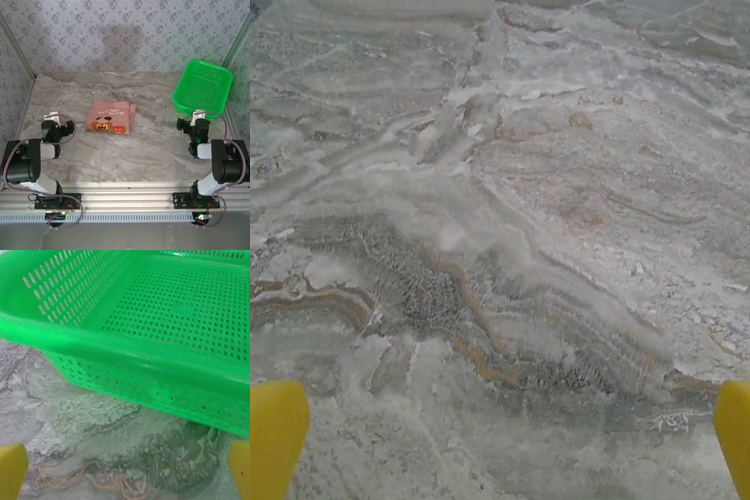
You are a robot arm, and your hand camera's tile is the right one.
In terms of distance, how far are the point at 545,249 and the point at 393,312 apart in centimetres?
6.9

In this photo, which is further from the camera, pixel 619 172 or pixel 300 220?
pixel 619 172

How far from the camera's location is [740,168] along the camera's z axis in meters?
0.215

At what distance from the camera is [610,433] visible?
135 millimetres

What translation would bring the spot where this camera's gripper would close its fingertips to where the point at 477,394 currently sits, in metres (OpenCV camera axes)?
(-0.010, 0.015, 0.049)

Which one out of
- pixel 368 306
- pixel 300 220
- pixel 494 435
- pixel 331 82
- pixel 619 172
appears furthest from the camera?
pixel 331 82

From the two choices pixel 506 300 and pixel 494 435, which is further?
pixel 506 300

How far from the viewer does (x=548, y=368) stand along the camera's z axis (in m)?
0.148

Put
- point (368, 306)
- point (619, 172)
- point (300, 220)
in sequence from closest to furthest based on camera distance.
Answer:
point (368, 306) < point (300, 220) < point (619, 172)

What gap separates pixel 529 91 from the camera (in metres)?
0.250

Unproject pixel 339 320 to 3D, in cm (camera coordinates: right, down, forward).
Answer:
(-6.2, 2.7, 15.6)

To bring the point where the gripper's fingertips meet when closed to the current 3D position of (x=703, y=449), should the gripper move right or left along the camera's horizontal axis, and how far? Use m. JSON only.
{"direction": "right", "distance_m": 0.065}

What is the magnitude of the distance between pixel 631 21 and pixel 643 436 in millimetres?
299

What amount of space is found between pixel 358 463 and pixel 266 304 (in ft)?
0.237

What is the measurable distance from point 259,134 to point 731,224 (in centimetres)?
24.5

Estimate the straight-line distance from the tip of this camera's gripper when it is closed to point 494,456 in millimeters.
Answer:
49

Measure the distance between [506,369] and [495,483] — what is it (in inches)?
1.43

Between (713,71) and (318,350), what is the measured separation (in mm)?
290

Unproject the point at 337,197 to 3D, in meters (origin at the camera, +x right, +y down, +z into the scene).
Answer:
(-0.077, -0.025, 0.194)

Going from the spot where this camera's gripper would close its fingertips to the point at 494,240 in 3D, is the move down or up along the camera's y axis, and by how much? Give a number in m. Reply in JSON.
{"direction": "up", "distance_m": 0.040}

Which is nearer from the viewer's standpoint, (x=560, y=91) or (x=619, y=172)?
(x=619, y=172)

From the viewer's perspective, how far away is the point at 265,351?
5.83 inches

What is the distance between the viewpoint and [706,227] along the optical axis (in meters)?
0.189

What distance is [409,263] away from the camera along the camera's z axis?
6.80 inches

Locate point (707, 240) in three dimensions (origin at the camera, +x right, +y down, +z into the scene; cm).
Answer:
(9.5, -0.5, 18.5)

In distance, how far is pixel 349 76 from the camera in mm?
254

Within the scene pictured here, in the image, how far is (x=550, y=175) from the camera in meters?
0.207
